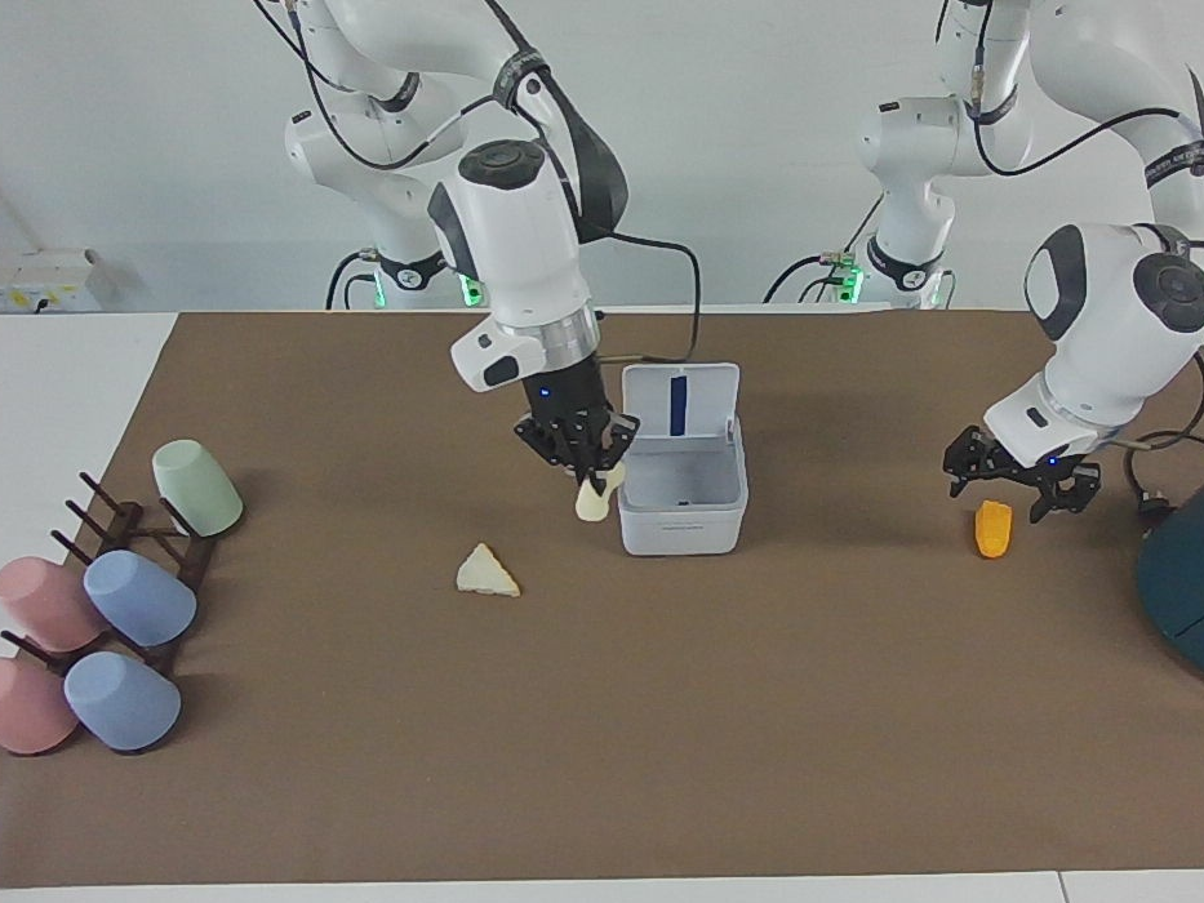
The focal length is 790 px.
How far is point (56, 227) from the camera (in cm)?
180.7
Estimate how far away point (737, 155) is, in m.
1.75
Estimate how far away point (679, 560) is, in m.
0.99
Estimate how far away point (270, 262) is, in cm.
192.0
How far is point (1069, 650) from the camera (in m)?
0.93
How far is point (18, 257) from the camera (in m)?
1.84
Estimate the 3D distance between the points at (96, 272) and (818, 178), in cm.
171.7
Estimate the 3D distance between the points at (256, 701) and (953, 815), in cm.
75.9
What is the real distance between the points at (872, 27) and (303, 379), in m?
1.23
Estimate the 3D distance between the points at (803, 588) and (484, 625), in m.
0.38
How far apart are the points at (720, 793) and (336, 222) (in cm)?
159.4
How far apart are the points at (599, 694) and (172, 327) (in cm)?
88.3
